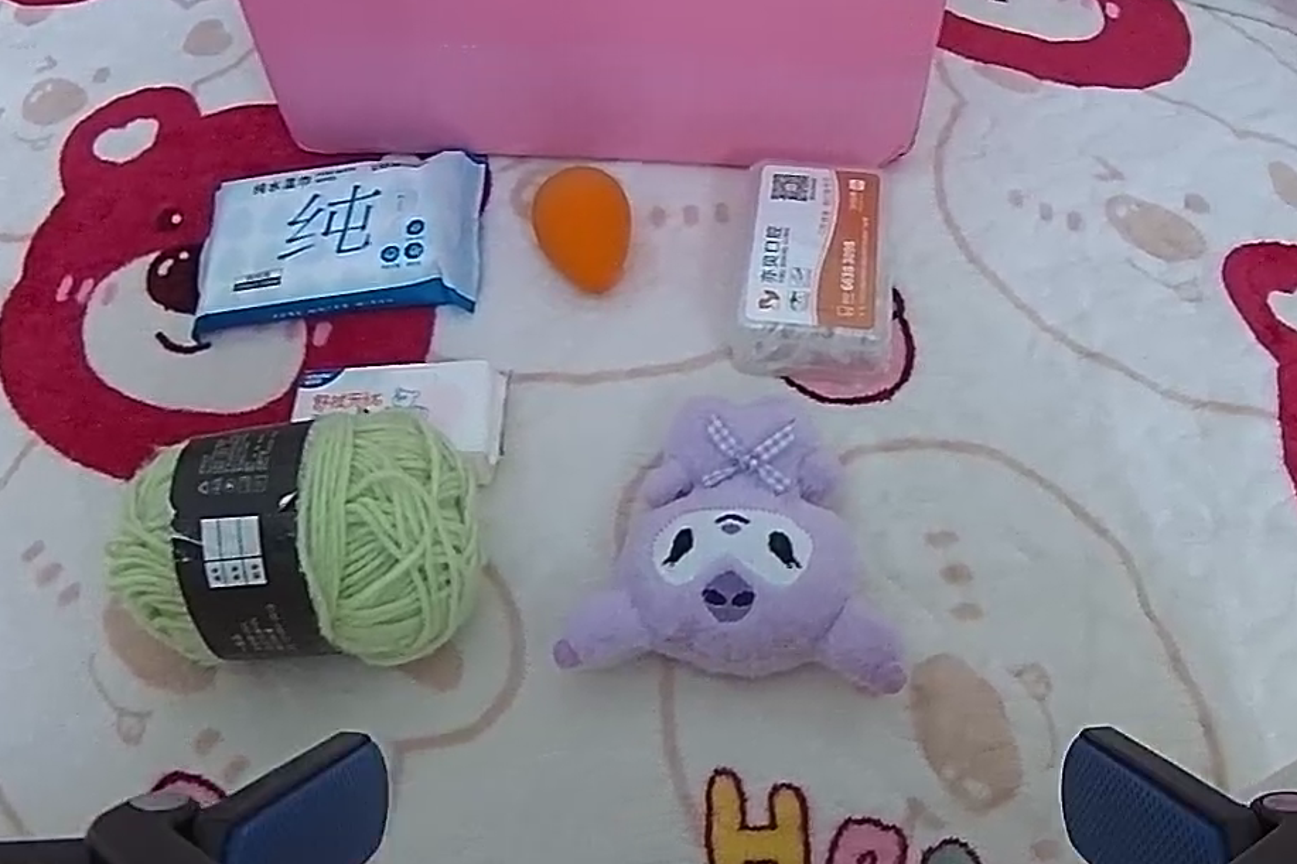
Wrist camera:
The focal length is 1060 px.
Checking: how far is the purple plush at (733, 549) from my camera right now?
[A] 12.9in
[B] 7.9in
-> A
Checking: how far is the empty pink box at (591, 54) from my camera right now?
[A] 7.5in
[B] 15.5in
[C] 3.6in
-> B
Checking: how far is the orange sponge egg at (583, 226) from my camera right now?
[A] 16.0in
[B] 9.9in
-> A
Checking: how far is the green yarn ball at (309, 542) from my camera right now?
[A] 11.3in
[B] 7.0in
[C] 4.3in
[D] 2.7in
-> A
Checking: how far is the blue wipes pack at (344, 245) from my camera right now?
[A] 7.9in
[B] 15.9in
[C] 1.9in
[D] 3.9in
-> B
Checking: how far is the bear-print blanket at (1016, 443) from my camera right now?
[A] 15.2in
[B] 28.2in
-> A
